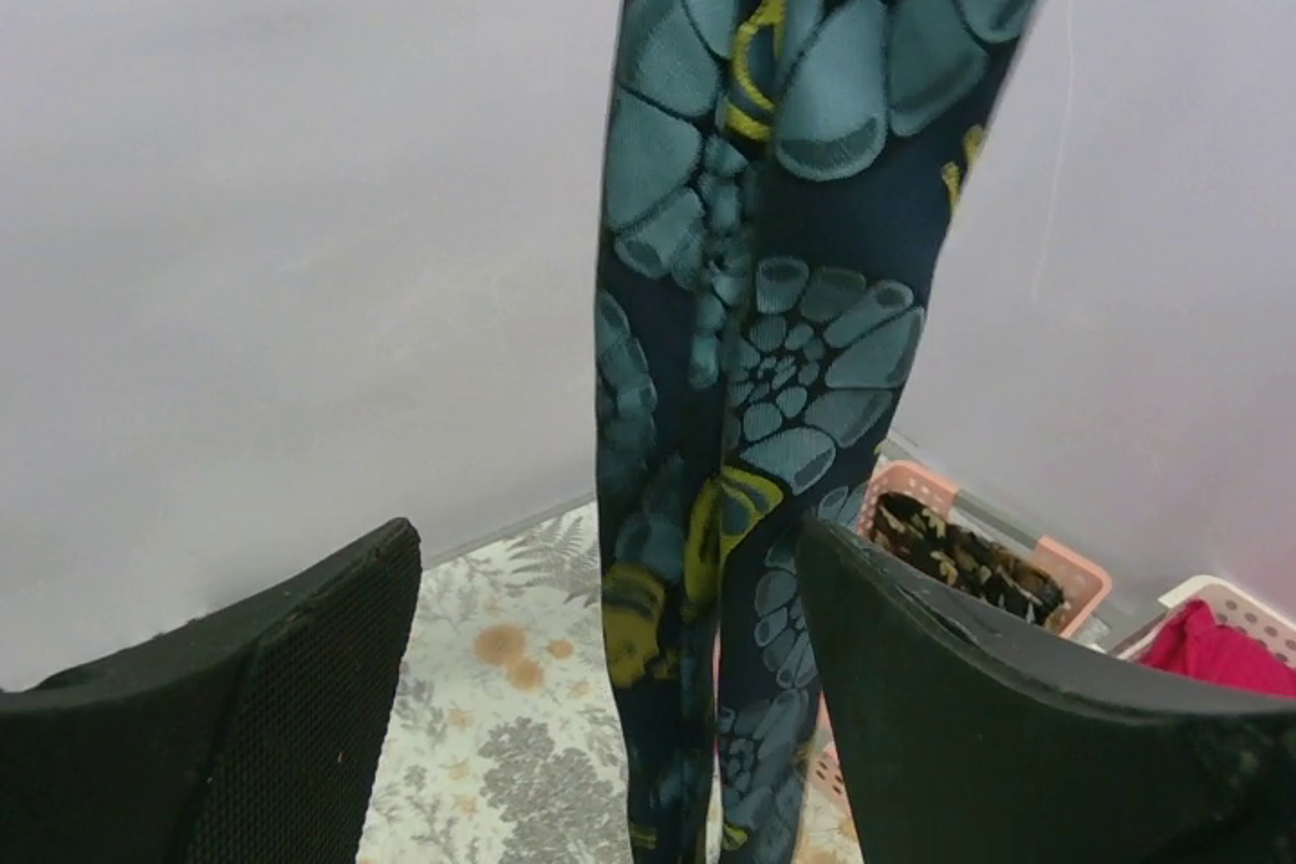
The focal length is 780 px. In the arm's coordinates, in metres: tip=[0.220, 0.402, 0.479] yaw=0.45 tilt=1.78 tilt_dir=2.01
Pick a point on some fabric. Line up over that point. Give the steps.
Fabric: pixel (800, 105)
Spot straight below the gripper: (609, 535)
Error right in the image ≈ 0.028 m
Error up in the image ≈ 0.000 m
Image right, in the arm's axes = (cos(yaw), sin(yaw)) = (cos(0.45), sin(0.45)) = (0.900, 0.435)
Image up, in the arm's axes = (-sin(yaw), cos(yaw)) = (-0.435, 0.900)
Move = error right · image right + error up · image up = 0.028 · (0.900, 0.435) + 0.000 · (-0.435, 0.900) = (0.025, 0.012) m
Target = tip + move = (0.220, 0.402) + (0.025, 0.012) = (0.245, 0.414) m
Distance to move = √(0.025² + 0.012²) = 0.028 m
Already lined up (within 0.02 m)? 0.028 ≥ 0.02, so no
